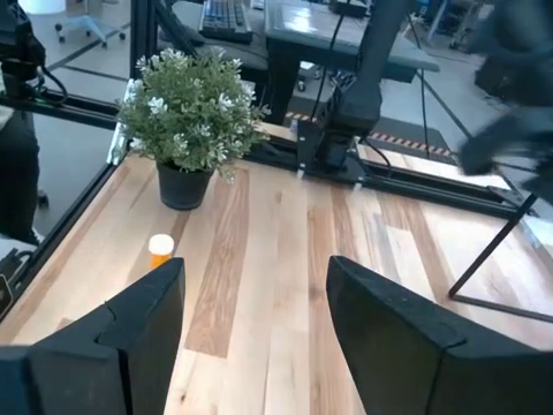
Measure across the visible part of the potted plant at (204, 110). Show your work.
Physical size ≈ 16.5 cm
Endpoints: (134, 154), (245, 85)
Apparent size = √((245 - 134)² + (154 - 85)²) = 131 px
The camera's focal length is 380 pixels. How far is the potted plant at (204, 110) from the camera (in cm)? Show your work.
Distance from the camera = focal length · physical size / apparent size = 380 · 16.5 / 131 = 47.9 cm
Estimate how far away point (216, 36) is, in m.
1.08
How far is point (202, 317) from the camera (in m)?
0.42
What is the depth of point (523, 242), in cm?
63.8
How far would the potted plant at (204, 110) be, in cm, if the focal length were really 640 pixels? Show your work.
Distance from the camera = focal length · physical size / apparent size = 640 · 16.5 / 131 = 80.6 cm
